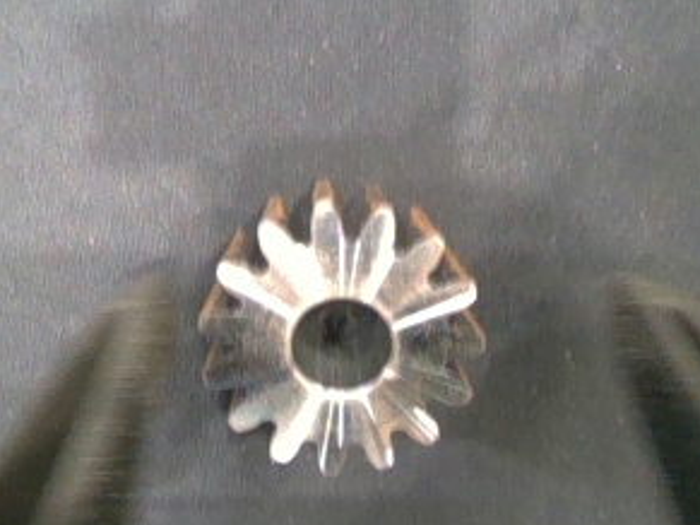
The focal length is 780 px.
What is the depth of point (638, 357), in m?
0.105
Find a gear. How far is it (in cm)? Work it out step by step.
Location: (340, 328)
Endpoints: (266, 422), (430, 223)
Size in the image = √((430 − 266)² + (422 − 223)²) = 258 px
Actual size ≈ 3.8 cm
Depth = focal length × actual size / size in the image = 780 × 3.8 / 258 = 11.5 cm
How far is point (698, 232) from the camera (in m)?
0.133
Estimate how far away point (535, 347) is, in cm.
14.1
